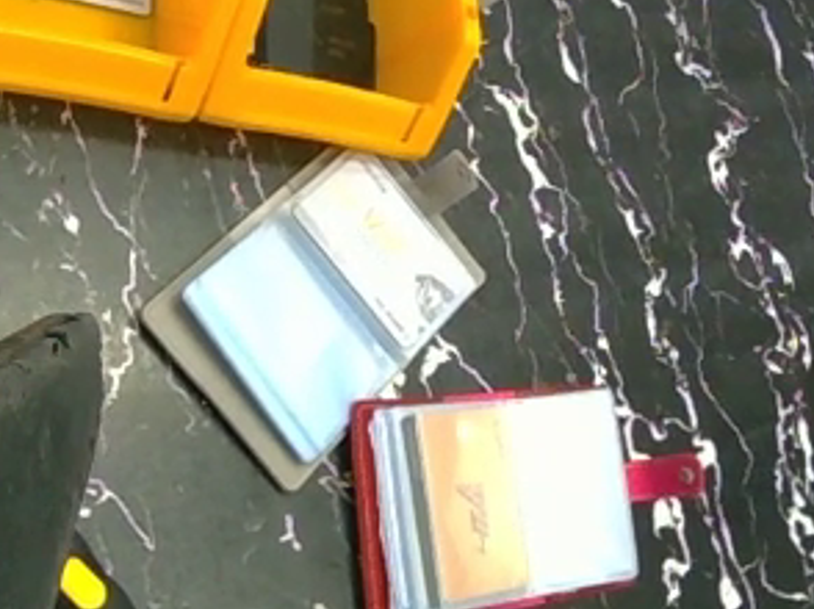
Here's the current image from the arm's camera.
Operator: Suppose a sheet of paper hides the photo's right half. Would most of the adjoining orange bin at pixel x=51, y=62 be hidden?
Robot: no
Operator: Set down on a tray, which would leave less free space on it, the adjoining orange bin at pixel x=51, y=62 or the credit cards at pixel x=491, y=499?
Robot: the adjoining orange bin
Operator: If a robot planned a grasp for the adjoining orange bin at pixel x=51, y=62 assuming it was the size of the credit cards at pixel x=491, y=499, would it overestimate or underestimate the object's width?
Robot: underestimate
